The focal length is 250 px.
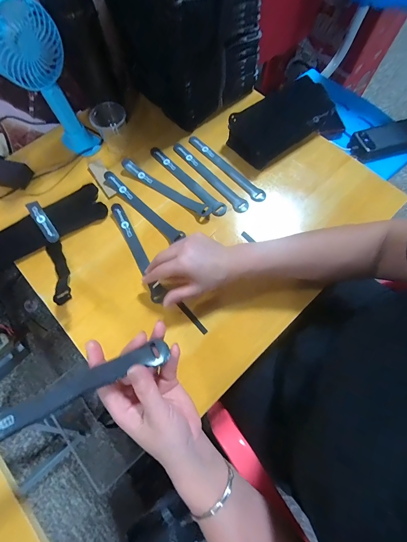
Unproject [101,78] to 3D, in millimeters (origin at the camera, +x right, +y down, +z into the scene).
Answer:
(-189, -356, 464)

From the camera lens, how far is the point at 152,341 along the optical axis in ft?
0.83

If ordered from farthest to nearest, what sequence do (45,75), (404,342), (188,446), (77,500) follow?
1. (77,500)
2. (45,75)
3. (404,342)
4. (188,446)

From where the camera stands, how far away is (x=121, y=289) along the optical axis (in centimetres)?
41.3

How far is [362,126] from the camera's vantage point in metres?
0.76

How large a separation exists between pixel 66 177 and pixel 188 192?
24.5 centimetres

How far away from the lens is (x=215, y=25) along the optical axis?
17.29 inches

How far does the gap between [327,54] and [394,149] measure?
0.83m

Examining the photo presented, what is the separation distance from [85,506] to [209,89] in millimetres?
1129

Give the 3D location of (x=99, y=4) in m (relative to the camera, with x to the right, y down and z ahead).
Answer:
(-0.207, -0.533, 0.503)

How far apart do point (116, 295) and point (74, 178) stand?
26.2 cm

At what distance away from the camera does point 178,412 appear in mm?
249

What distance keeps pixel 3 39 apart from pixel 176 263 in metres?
0.40

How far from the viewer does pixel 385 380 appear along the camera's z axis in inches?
13.19

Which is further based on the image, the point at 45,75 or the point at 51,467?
the point at 51,467

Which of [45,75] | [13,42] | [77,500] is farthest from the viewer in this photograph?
[77,500]

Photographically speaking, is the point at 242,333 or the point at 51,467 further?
the point at 51,467

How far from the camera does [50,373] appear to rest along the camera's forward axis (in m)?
0.84

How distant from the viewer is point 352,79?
1.24 metres

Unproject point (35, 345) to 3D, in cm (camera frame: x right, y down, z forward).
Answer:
(-59.8, 26.6, 89.3)

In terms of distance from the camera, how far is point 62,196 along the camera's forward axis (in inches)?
18.47

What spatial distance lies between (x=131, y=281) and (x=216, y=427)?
263 mm
